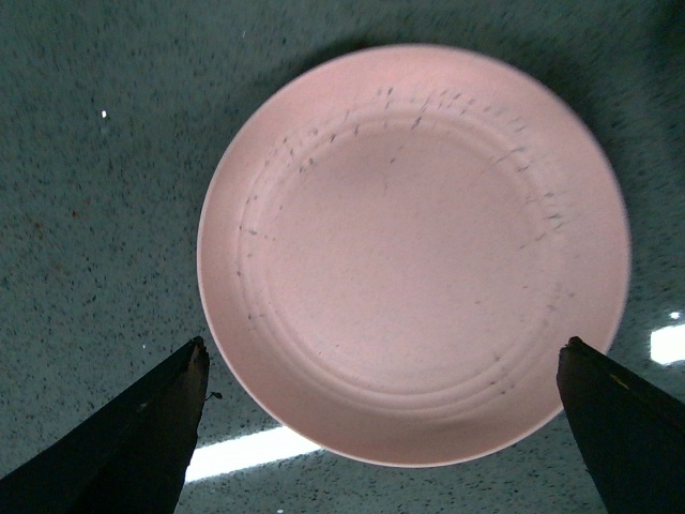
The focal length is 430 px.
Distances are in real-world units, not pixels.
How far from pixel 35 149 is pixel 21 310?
0.352ft

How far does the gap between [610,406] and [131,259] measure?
0.875 feet

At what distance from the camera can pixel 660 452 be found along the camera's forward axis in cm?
7.2

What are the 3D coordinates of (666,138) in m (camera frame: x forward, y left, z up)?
(0.224, -0.171, 0.066)

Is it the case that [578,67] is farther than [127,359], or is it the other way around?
[127,359]

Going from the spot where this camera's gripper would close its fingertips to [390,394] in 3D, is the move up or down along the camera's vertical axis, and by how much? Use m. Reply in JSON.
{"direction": "down", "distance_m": 0.056}

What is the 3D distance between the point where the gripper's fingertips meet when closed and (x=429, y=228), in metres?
0.149

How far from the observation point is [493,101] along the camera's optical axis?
214mm

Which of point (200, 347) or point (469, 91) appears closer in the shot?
point (200, 347)

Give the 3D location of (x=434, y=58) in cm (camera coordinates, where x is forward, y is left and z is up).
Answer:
(20.9, -4.5, 10.1)

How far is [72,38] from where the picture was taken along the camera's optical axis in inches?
10.21

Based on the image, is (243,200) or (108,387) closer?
(243,200)

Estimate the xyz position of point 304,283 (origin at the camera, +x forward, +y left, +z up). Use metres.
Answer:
(0.254, 0.022, -0.012)

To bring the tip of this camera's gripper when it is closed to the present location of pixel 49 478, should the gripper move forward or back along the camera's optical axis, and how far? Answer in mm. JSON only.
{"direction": "back", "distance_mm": 43}

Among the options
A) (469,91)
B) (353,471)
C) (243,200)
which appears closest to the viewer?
(469,91)

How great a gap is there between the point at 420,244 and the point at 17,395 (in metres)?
0.293

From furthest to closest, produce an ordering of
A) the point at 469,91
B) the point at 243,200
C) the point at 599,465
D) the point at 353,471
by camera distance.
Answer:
the point at 353,471 > the point at 243,200 > the point at 469,91 > the point at 599,465

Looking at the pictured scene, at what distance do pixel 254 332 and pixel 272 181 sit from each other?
8.9 centimetres

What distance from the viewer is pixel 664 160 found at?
225mm

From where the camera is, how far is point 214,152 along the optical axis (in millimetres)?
257

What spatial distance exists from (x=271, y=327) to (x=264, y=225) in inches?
2.40

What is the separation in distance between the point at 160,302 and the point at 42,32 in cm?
18.1

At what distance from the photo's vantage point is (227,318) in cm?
24.4

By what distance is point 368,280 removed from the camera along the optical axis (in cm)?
24.8

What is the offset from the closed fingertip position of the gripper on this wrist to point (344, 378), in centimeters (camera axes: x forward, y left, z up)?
(15.5, 0.8, -4.8)

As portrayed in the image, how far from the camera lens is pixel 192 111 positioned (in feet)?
0.838

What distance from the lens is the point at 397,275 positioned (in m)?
0.245
